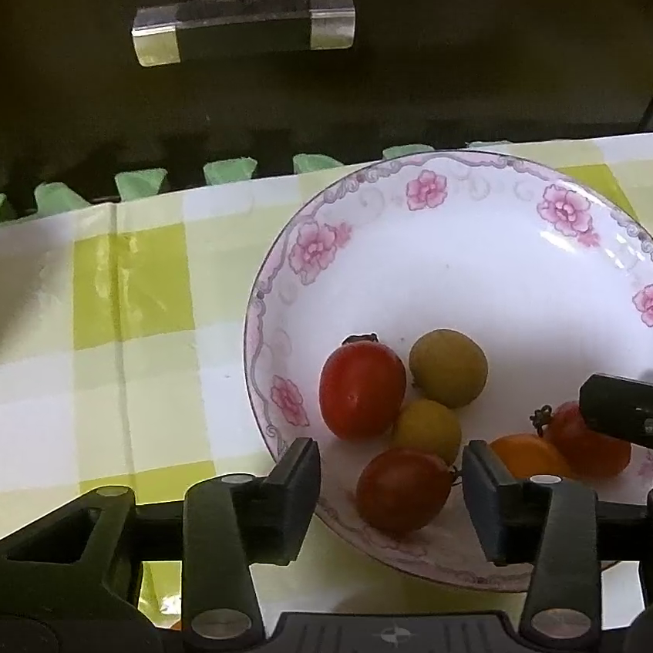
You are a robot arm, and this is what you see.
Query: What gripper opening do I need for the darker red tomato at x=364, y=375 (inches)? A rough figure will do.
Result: about 1in
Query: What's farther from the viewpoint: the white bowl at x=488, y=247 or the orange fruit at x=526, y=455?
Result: the white bowl
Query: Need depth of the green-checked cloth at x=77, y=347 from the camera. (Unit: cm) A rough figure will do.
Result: about 22cm
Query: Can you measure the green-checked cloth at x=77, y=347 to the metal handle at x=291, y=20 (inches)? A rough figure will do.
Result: about 6in
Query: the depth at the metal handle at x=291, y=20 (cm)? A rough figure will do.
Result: about 20cm
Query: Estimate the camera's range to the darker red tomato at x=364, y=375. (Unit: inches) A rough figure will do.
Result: about 8in
